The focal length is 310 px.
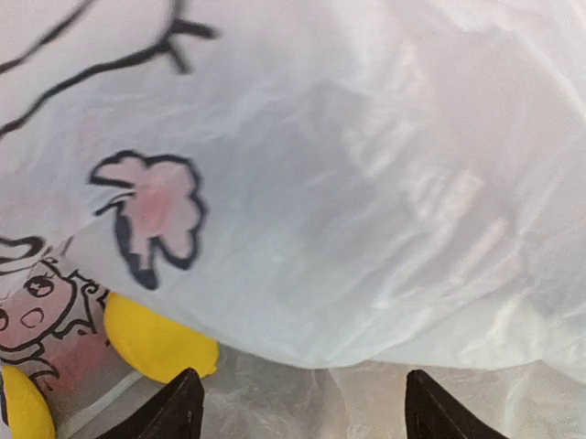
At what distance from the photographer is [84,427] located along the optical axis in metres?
0.16

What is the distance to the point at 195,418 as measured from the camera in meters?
0.09

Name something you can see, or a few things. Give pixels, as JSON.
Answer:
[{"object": "plastic bag", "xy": [366, 230]}]

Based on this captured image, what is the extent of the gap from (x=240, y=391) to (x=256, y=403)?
0.051ft

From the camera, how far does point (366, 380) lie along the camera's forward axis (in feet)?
0.78

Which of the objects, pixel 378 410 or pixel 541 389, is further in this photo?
pixel 541 389

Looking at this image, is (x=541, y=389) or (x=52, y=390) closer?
(x=52, y=390)

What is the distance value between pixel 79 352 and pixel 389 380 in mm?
262

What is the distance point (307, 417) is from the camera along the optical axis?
212 mm

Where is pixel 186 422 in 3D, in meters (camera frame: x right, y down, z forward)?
(-0.036, 0.061, 0.080)

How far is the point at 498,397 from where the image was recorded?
25.3 centimetres

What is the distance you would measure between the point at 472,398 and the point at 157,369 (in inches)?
11.44

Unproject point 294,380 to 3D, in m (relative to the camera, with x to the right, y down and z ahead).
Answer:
(-0.005, 0.120, 0.225)

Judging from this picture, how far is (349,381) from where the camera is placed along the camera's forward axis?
0.770ft

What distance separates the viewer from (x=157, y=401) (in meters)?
0.07

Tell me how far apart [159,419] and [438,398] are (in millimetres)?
75

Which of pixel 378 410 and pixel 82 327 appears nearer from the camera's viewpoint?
pixel 82 327

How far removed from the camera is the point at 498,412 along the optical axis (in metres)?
0.24
